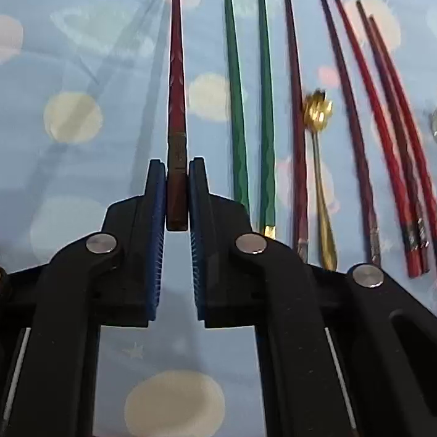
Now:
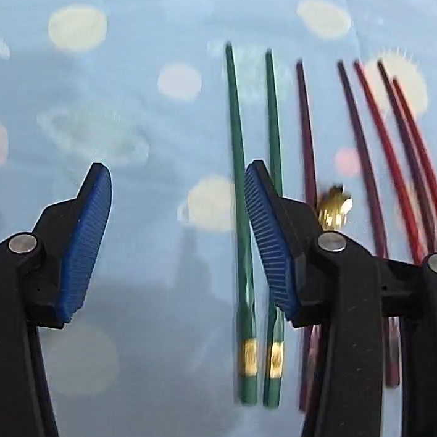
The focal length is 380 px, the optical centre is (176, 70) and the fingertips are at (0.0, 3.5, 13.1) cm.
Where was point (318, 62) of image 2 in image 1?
out of view
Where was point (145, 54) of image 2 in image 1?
out of view
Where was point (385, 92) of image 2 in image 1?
[362, 26]
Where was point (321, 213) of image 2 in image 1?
[307, 111]
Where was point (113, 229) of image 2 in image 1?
[118, 112]
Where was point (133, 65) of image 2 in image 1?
out of view
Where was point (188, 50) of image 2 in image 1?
out of view
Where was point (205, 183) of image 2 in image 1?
[203, 79]
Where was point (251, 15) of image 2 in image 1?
out of view
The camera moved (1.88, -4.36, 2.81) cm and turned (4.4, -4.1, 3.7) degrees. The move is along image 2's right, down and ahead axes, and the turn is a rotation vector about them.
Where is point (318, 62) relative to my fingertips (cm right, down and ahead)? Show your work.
Match in image 1: out of view, so can't triangulate
Depth by eye: about 27.6 cm
Right of the camera: about 10.8 cm
Down from the camera: about -0.6 cm
Offset = (right, down, depth) - fingertips = (10.8, -0.6, 27.6) - (0.0, 3.5, 13.1) = (10.8, -4.1, 14.5) cm
Between the fingers? no
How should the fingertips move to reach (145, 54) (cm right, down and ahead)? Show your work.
Match in image 1: out of view, so can't triangulate
Depth by eye: about 26.9 cm
Right of the camera = (x - centre x) * depth / focal length = (145 - 176) * 26.9 / 380 = -2.2 cm
Down from the camera = (y - centre y) * depth / focal length = (54 - 70) * 26.9 / 380 = -1.1 cm
Offset = (right, down, depth) - fingertips = (-2.2, -1.1, 26.9) - (0.0, 3.5, 13.1) = (-2.2, -4.6, 13.8) cm
Between the fingers? no
